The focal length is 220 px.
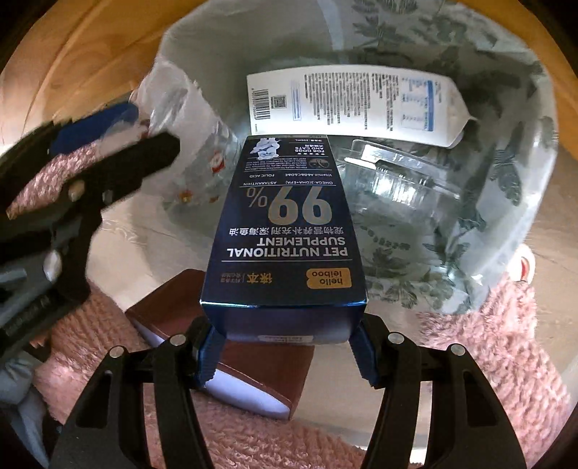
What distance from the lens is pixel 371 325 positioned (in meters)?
0.087

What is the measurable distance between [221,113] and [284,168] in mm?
140

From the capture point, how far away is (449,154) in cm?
15.1

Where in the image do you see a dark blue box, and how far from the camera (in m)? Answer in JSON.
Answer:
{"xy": [285, 231], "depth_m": 0.088}

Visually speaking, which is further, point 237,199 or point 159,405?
point 237,199

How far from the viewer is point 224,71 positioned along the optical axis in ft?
0.520

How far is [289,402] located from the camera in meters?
0.228

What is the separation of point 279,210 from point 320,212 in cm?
1.8

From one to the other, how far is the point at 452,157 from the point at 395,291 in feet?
0.438

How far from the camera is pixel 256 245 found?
85mm

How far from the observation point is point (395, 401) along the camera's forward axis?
44mm

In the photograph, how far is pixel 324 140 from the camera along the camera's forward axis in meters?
0.138

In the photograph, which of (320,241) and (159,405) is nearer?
(159,405)

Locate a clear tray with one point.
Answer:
(394,180)

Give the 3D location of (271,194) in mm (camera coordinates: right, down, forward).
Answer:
(-7, -21, 103)

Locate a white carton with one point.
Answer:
(347, 101)

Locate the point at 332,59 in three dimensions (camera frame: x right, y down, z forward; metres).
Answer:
(0.036, -0.141, 0.131)

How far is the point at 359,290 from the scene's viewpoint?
7.3 cm

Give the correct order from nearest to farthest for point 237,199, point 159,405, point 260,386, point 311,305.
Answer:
point 159,405
point 311,305
point 237,199
point 260,386

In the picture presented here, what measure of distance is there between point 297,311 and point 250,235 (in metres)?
0.035
